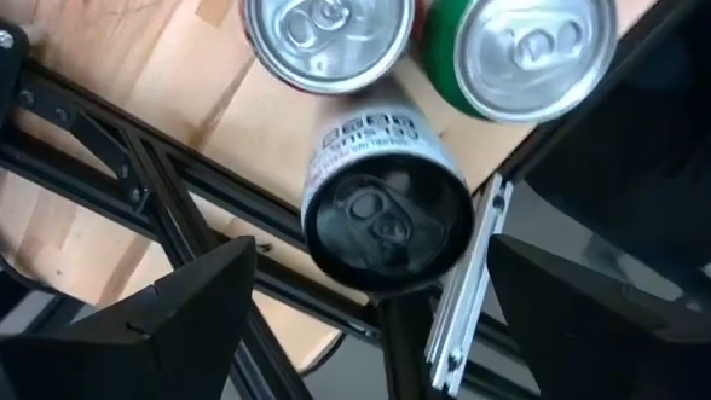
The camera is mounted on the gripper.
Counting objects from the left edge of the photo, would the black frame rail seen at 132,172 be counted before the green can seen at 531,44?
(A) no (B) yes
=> B
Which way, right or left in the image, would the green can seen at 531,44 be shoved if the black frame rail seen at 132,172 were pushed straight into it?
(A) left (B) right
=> B
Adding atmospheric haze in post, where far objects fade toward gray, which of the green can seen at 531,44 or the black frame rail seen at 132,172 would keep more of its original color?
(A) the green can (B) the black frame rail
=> A
